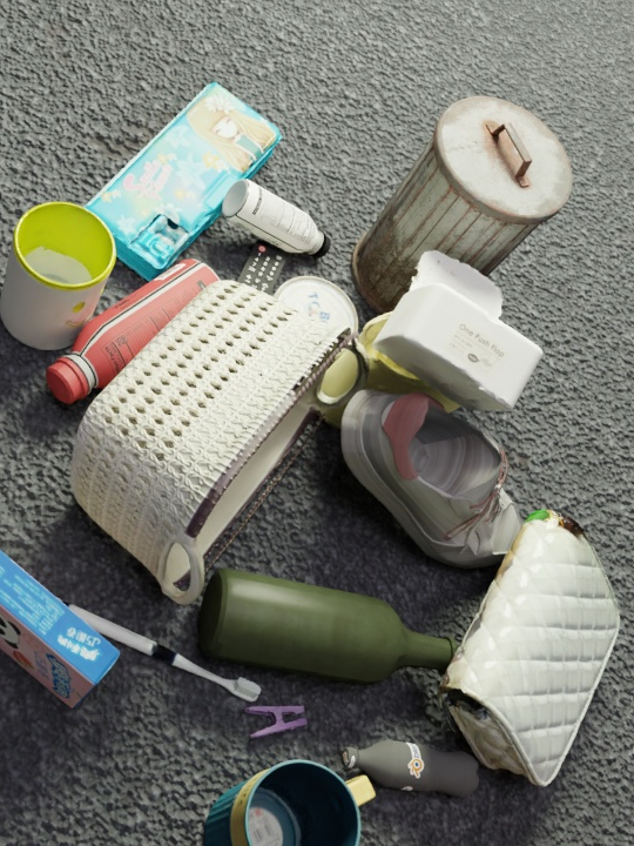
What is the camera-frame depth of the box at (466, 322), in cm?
87.9
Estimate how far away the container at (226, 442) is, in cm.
84.8
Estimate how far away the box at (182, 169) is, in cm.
103.2
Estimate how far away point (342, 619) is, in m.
0.823
